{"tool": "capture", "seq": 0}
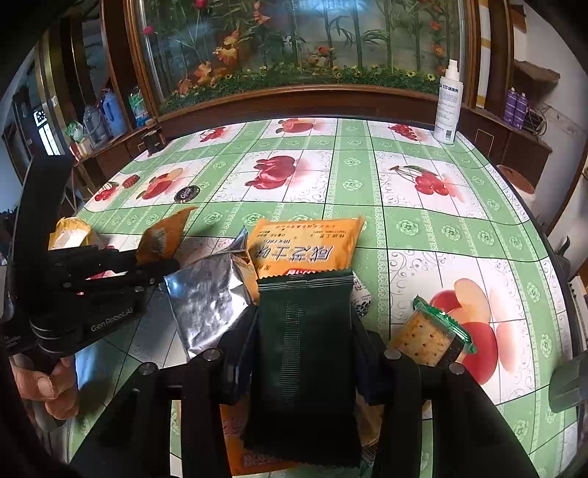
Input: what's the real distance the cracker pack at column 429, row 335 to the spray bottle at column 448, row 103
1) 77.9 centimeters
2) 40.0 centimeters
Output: 2
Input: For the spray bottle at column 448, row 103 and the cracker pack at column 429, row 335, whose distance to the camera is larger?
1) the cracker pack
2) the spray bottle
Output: 2
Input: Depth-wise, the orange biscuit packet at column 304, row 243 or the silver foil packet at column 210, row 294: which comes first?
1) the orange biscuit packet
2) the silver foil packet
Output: 2
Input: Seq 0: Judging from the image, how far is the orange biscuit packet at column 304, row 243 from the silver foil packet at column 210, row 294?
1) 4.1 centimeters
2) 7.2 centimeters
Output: 2
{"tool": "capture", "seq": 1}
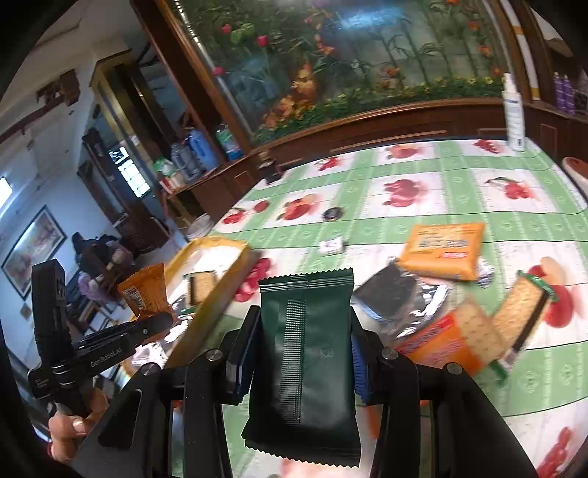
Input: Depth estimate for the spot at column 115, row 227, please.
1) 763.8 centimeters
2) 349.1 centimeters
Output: 2
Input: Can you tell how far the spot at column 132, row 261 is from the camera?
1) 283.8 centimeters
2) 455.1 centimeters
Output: 1
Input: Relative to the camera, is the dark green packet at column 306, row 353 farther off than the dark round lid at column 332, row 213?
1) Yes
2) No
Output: 2
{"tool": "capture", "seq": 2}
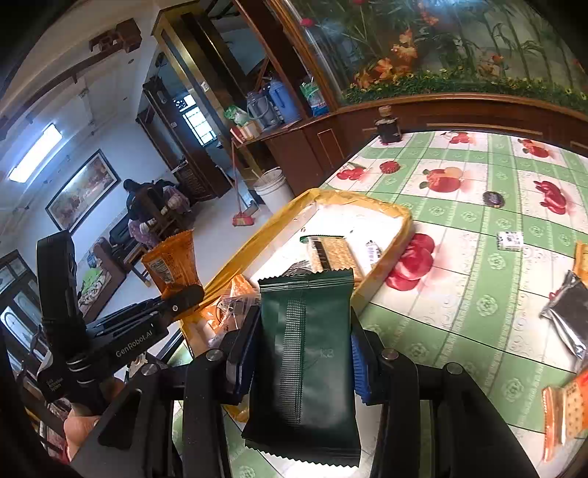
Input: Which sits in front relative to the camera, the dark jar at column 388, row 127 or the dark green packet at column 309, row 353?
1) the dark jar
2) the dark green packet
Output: 2
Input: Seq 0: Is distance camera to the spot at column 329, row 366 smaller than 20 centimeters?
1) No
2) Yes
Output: 2
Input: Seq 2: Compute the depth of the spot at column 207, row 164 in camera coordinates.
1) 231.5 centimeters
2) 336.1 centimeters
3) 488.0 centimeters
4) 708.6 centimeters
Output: 2
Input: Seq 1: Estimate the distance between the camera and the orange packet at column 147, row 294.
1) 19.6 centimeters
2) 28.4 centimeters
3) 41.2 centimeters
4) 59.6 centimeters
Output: 1
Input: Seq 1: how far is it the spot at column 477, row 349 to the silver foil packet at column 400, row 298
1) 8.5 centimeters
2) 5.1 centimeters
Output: 1
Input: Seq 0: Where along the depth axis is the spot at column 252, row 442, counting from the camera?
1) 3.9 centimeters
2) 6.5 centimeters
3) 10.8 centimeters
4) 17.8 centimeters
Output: 2
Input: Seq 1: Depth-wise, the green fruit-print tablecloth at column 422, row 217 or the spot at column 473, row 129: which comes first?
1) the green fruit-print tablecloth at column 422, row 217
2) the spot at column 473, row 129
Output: 1
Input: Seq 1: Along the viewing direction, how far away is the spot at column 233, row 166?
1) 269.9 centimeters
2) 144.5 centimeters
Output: 2
